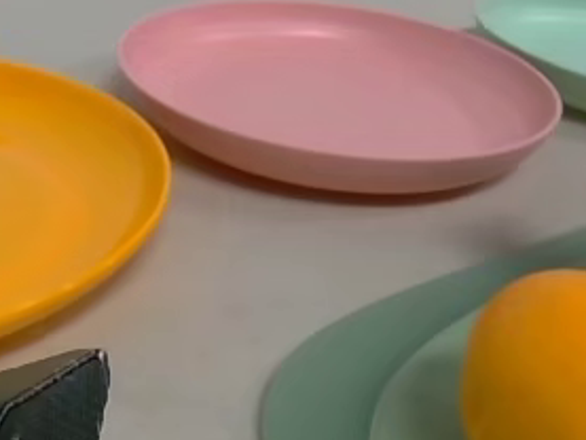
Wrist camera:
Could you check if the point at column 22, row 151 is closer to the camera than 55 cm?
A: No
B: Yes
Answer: B
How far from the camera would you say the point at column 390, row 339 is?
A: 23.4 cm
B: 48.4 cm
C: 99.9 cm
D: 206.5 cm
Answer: A
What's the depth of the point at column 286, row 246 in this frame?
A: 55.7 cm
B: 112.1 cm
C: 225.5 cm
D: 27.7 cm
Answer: D
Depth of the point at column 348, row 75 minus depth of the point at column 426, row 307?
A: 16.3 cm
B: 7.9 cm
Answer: A
